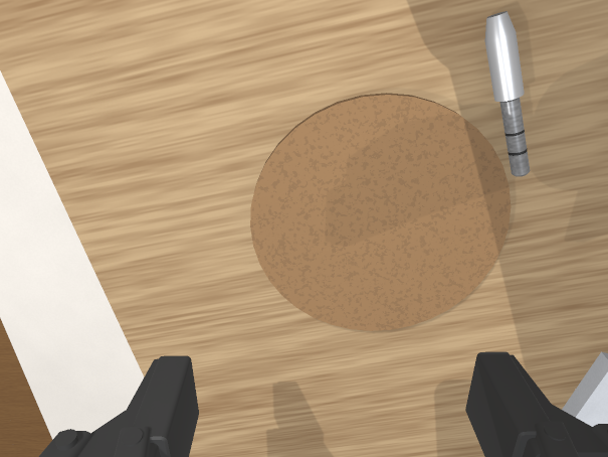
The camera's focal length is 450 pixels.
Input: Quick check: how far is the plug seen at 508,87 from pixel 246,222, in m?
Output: 0.109 m.
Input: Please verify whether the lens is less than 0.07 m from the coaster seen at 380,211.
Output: No.
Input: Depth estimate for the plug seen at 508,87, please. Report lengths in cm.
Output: 15.2 cm.
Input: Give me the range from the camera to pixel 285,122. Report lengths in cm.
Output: 16.8 cm.
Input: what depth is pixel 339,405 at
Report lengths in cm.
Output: 22.9 cm.
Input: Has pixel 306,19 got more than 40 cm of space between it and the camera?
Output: No.
